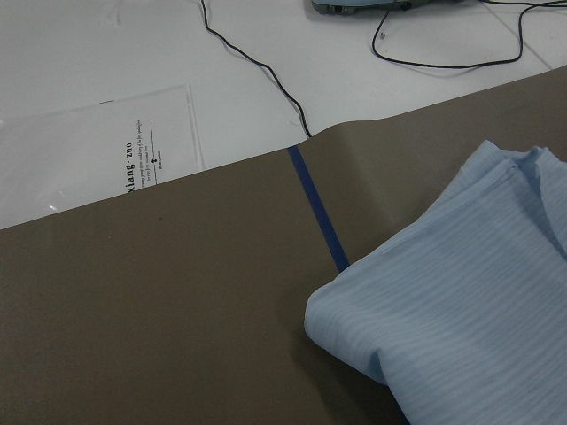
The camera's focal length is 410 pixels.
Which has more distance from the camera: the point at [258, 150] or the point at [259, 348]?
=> The point at [258, 150], by depth.
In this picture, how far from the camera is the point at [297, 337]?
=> Close to 30.3 centimetres.
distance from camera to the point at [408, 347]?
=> The point at [408, 347] sits about 27.7 centimetres away.
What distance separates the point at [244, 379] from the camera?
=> About 28.8 centimetres from the camera.
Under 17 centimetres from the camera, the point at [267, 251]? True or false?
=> false
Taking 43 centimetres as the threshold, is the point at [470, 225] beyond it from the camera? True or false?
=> false
